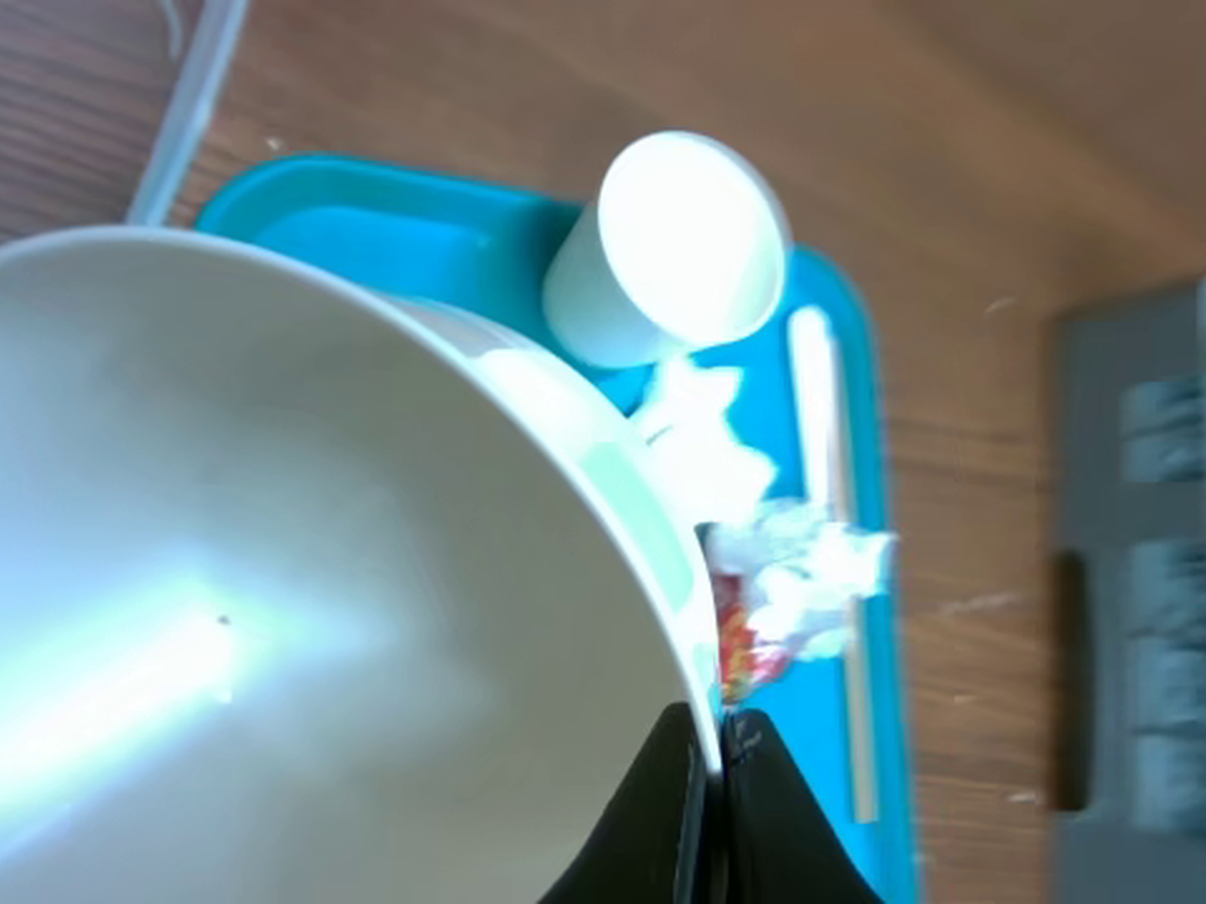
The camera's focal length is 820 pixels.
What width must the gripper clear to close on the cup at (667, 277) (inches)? Best guess: 2.9in.
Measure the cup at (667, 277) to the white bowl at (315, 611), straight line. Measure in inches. It comes to 7.9in.
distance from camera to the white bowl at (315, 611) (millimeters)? It's about 147mm away.
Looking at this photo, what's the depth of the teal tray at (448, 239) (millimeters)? Roughly 324mm from the viewpoint.
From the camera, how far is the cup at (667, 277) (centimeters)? I'd estimate 31.3cm.
